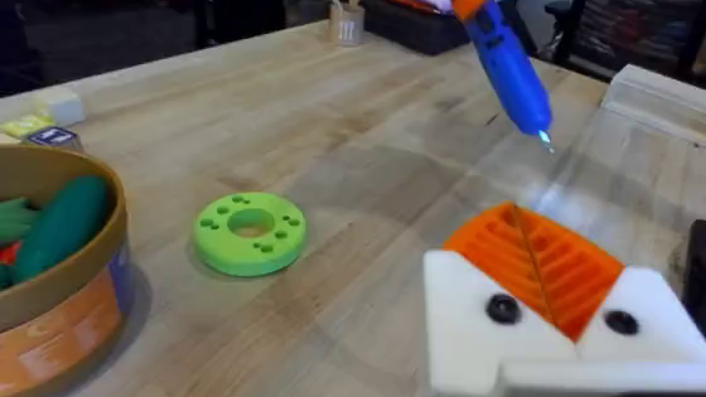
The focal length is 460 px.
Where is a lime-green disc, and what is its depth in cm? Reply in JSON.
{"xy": [250, 227], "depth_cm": 39.7}
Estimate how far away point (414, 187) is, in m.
0.49
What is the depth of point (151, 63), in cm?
63.1
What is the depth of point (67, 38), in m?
2.63
